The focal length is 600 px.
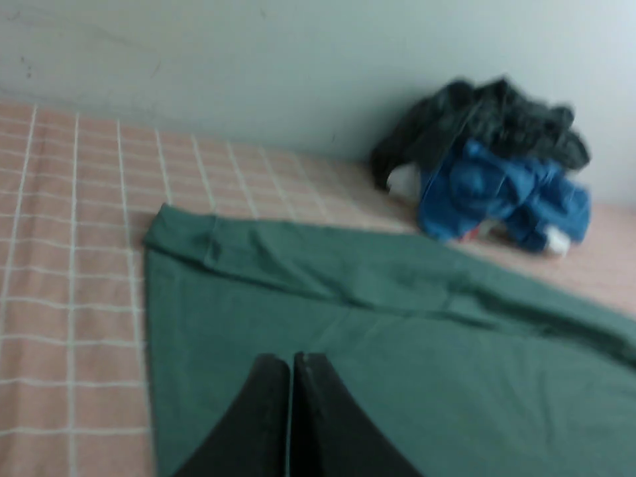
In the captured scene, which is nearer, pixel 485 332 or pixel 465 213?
pixel 485 332

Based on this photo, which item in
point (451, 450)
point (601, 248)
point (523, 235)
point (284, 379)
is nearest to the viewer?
point (284, 379)

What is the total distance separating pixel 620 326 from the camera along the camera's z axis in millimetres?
704

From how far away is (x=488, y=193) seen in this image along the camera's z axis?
775 mm

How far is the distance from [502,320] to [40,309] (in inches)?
18.30

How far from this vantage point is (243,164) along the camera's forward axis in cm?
81.9

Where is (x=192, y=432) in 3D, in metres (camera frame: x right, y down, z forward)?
(-0.086, 0.133, 0.406)

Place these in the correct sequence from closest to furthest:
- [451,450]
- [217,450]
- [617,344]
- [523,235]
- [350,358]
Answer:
[217,450]
[451,450]
[350,358]
[617,344]
[523,235]

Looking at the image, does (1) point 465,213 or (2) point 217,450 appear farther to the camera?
(1) point 465,213

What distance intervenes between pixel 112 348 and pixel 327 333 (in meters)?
0.194

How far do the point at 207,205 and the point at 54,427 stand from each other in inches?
13.98

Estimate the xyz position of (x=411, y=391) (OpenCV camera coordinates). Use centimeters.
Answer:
(7.9, 13.1, 51.4)

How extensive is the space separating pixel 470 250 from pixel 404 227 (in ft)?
0.315

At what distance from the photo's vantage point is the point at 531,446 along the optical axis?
507mm

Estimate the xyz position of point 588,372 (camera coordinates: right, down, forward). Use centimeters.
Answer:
(28.0, 14.0, 64.2)

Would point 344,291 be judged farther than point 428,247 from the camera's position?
No

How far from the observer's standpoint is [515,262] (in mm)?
842

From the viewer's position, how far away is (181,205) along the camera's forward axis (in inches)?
26.30

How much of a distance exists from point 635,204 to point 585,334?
1.921 feet

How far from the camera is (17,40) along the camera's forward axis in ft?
2.230

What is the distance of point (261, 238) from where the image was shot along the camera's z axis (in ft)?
2.081

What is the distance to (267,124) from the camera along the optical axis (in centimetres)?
83.0

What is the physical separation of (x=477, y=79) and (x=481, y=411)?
53.4 centimetres
